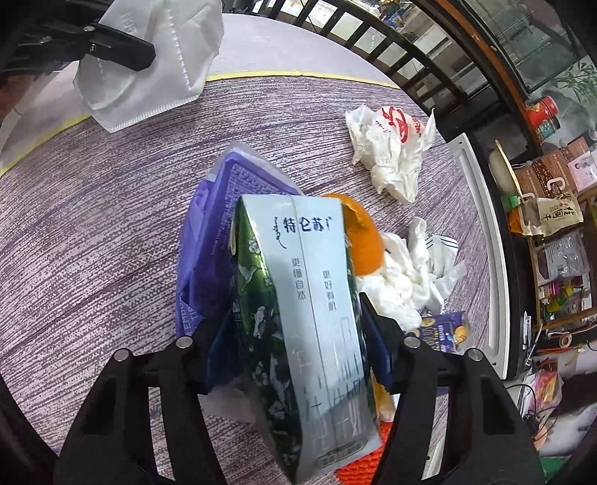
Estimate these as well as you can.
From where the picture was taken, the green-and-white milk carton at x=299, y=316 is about 8.1 cm away.
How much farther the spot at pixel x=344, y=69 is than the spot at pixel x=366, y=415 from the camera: 25.7 cm.
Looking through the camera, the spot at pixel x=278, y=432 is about 6.4 cm away.
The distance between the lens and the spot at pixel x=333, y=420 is 6.8 cm.
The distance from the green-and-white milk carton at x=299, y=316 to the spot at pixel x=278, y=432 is 4.8 cm.
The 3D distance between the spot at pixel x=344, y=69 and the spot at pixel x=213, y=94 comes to 27.4 cm.
